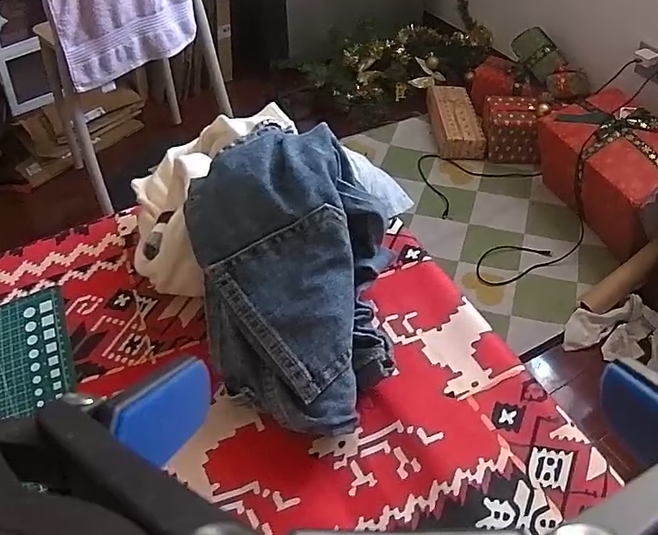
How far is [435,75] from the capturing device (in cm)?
174.6

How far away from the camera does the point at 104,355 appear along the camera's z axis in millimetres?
557

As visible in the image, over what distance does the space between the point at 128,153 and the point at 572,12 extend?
4.270ft

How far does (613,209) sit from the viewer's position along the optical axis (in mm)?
1251

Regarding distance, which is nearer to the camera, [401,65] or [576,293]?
[576,293]

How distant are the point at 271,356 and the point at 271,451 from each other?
80mm

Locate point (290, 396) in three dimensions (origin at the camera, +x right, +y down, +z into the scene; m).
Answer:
(-0.032, 0.101, 0.476)

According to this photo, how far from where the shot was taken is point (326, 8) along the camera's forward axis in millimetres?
1814

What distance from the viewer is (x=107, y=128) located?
1712 mm

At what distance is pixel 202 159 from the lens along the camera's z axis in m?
0.58

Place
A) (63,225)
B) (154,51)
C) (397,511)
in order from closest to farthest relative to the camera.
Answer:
(397,511) < (154,51) < (63,225)

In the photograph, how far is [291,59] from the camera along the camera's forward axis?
186.4cm

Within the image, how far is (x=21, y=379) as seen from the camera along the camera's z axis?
0.54 meters

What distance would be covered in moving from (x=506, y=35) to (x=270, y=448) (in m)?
1.63

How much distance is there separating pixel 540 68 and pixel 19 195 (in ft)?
4.93

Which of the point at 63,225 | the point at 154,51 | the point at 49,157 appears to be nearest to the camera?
the point at 154,51

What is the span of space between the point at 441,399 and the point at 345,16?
1637mm

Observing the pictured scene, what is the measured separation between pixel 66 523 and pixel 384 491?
42.2 cm

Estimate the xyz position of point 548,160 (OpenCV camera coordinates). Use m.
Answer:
(0.538, -0.262, 1.428)

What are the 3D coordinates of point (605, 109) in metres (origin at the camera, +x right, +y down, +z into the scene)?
(0.661, -0.377, 1.332)

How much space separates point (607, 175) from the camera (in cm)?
122.8

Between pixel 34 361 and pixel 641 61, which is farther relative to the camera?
pixel 641 61

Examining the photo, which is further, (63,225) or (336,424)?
(63,225)
